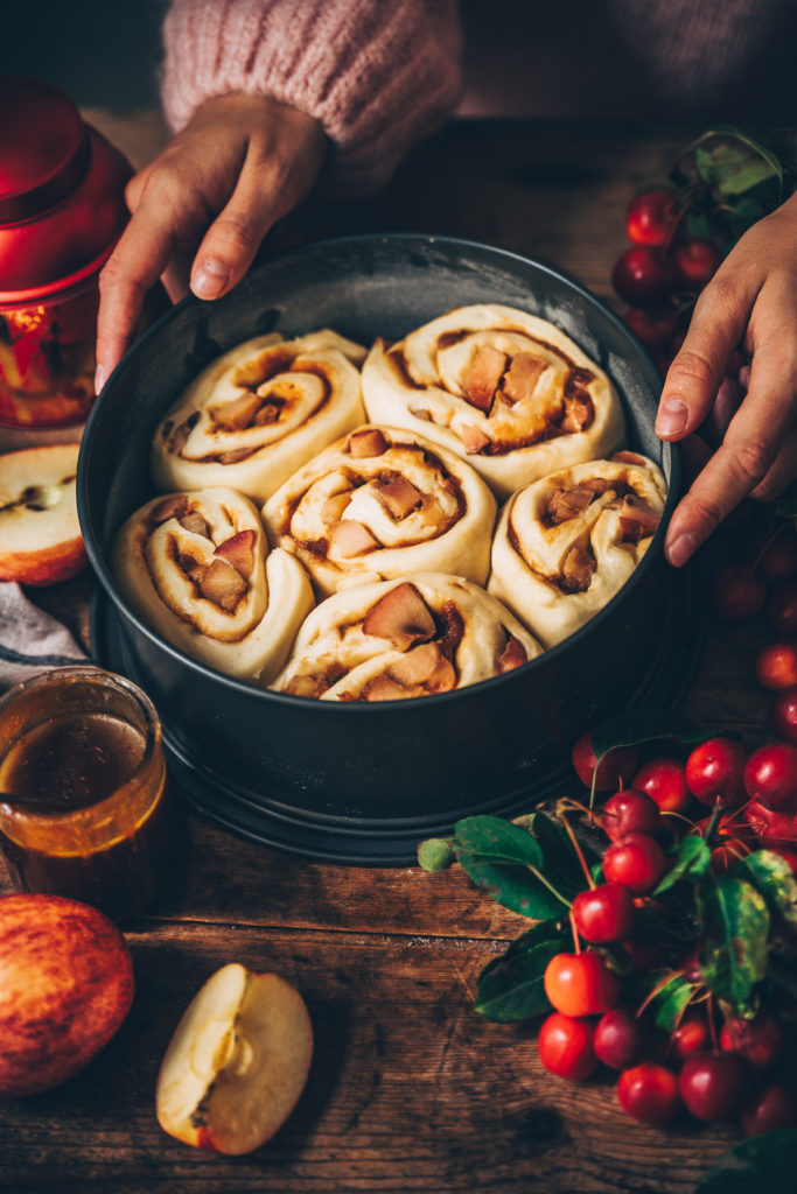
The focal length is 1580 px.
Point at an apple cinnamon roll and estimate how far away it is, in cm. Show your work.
Location: (405, 641)
Edges: (288, 660), (522, 627)
Apparent span = sqrt((522 - 288)^2 + (660 - 627)^2) = 236 px
Actual span ≈ 8.9 cm
Distance = focal length * actual span / apparent span = 1580 * 8.9 / 236 = 59.6 cm
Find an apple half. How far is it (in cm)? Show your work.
Location: (235, 1062)
Edges: (198, 1146), (275, 975)
Apparent span = sqrt((275 - 198)^2 + (1146 - 975)^2) = 188 px
Actual span ≈ 6.5 cm
Distance = focal length * actual span / apparent span = 1580 * 6.5 / 188 = 54.6 cm
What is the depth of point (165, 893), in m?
0.609
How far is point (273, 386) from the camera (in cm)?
68.8
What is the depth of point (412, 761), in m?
0.572
